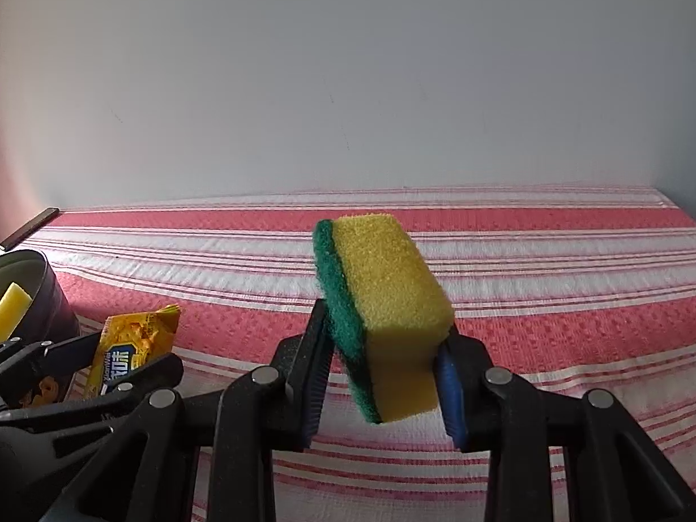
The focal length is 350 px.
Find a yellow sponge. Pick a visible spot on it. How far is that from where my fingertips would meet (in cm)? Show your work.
Where the fingertips would meet: at (380, 315), depth: about 12.9 cm
Yellow sponge: at (391, 313), depth: about 9.3 cm
Ahead = object depth - fingertip depth = 9.3 - 12.9 = -3.6 cm
Right of the fingertips: about 0.3 cm
Down from the fingertips: about -1.1 cm
Straight-line distance = sqrt(ahead^2 + right^2 + down^2) = sqrt((-3.6)^2 + 0.3^2 + (-1.1)^2) = 3.8 cm
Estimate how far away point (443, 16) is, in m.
0.326
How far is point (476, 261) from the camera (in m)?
0.244
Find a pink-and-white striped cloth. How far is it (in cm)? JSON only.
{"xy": [583, 287], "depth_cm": 20.5}
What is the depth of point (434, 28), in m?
0.333
